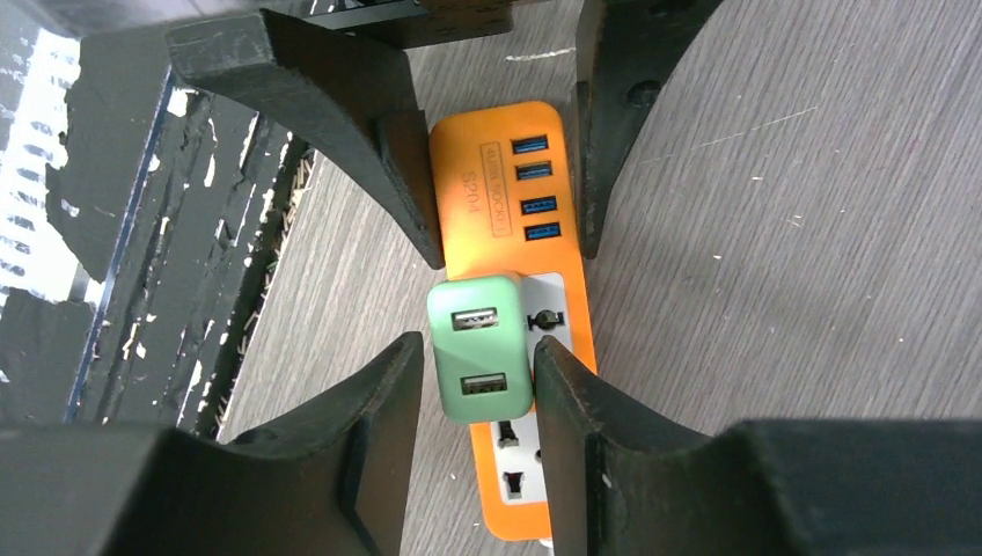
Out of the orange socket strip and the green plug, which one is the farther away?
The orange socket strip.
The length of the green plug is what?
0.039 m end to end.
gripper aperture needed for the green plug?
I'd estimate 0.024 m.
